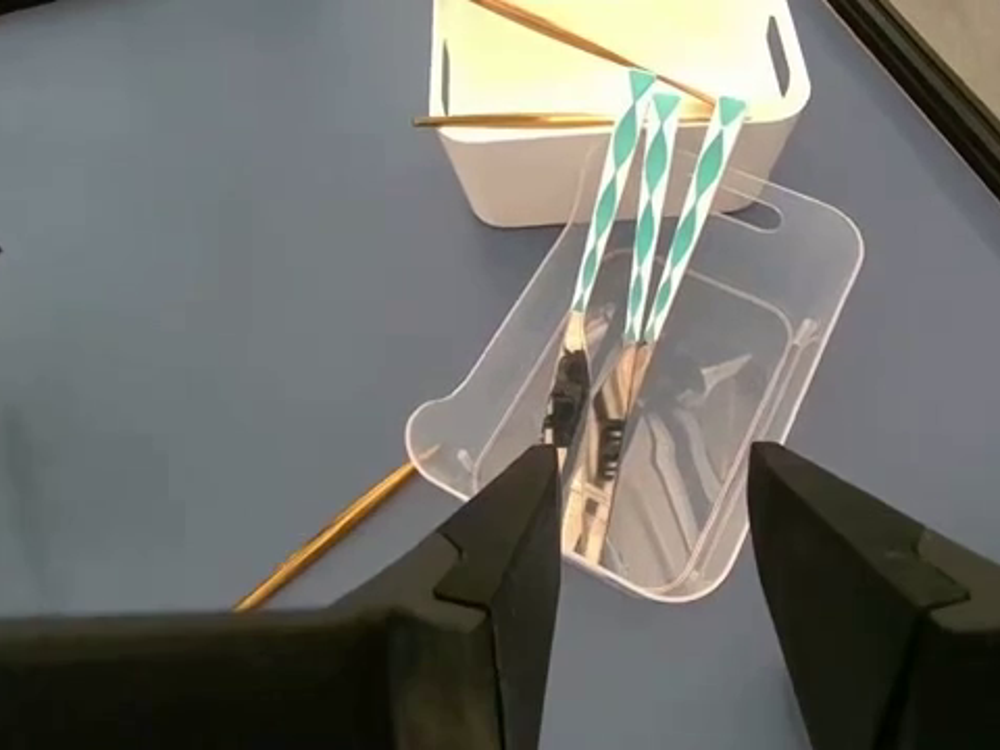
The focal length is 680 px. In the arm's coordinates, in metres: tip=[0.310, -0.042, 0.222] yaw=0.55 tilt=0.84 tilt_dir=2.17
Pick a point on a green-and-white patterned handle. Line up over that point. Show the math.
Green-and-white patterned handle: pixel (732, 111)
Spot straight below the gripper: (633, 642)
Gap right in the image ~ 0.051 m
Gap up in the image ~ 0.219 m
Image right, in the arm's axes = (cos(yaw), sin(yaw)) = (cos(0.55), sin(0.55)) = (0.853, 0.523)
Image up, in the arm's axes = (-sin(yaw), cos(yaw)) = (-0.523, 0.853)
Move = gap right * image right + gap up * image up = 0.051 * (0.853, 0.523) + 0.219 * (-0.523, 0.853) = (-0.071, 0.213) m
Goal = tip + move = (0.310, -0.042) + (-0.071, 0.213) = (0.239, 0.171) m
Length of the move = sqrt((-0.071)**2 + 0.213**2) = 0.225 m
Lined up before moving (within 0.02 m)? 0.225 >= 0.02, so no
